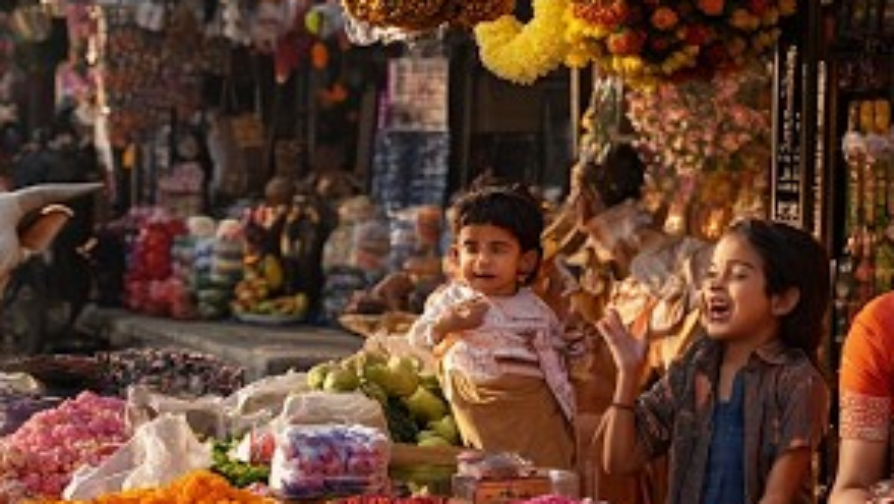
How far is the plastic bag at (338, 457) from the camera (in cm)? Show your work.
Edges: (270, 462), (390, 462)
Physical span ≈ 30.0 cm
Span in the image = 390 - 270 = 120 px
Focal length ≈ 2330 px
Distance from the camera = focal length · physical span / span in the image = 2330 · 30.0 / 120 = 582.5 cm
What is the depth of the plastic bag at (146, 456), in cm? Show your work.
Edges: (63, 497), (207, 443)
Physical span ≈ 39.9 cm
Span in the image = √((207 - 63)² + (497 - 443)²) = 154 px
Distance from the camera = focal length · physical span / span in the image = 2330 · 39.9 / 154 = 603.7 cm
